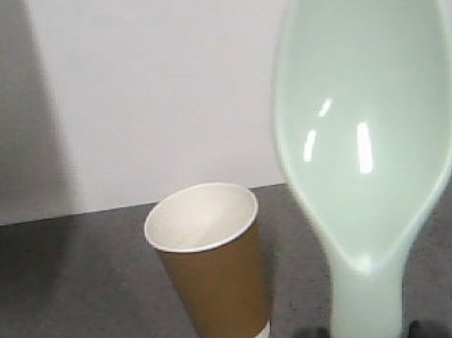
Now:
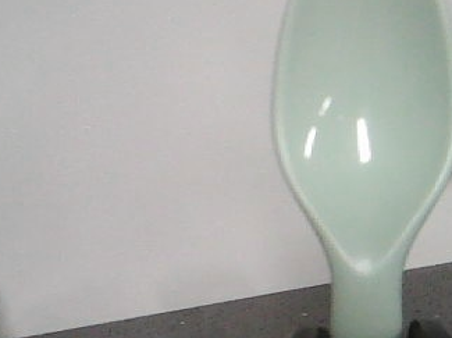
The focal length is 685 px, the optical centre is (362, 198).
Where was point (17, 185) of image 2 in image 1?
[96, 79]
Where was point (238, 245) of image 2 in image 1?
[265, 138]
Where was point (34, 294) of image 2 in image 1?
[103, 174]
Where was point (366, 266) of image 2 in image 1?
moved
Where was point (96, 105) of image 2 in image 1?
[160, 14]
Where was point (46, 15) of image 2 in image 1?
out of view
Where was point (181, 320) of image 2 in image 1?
hidden
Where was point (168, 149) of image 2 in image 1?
[214, 53]
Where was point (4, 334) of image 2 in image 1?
[78, 209]
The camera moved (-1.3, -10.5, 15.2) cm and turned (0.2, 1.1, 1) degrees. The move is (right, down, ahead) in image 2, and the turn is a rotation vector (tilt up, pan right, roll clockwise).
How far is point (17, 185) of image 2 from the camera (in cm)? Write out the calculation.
In image 1: (96, 79)
Lens distortion: small
Corrected for the turn = (96, 79) rotated by (-0.2, -1.1, -1) degrees = (79, 85)
Parallax in y = 85 − 185 = -100 px
Pixels from centre = 85 − 198 = -113 px
Depth = (focal length × move down − pixels from centre × move ahead) / parallax = (685 × (-10.5) − (-113) × 15.2) / (-100) = (-7192.5 − (-1717.6)) / (-100) = -5474.9 / (-100) = 54.7 cm
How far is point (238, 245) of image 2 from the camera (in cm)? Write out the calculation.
In image 1: (265, 138)
Lens distortion: small
Corrected for the turn = (265, 138) rotated by (-0.2, -1.1, -1) degrees = (251, 142)
Parallax in y = 142 − 245 = -103 px
Pixels from centre = 142 − 198 = -56 px
Depth = (focal length × move down − pixels from centre × move ahead) / parallax = (685 × (-10.5) − (-56) × 15.2) / (-103) = (-7192.5 − (-851.2)) / (-103) = -6341.3 / (-103) = 61.6 cm
